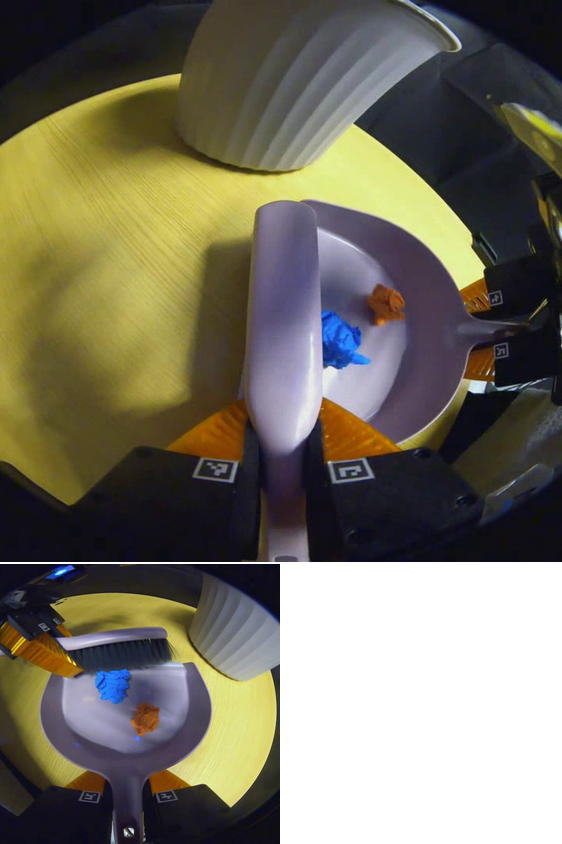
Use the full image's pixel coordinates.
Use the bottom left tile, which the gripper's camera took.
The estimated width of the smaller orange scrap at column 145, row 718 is 0.033 metres.
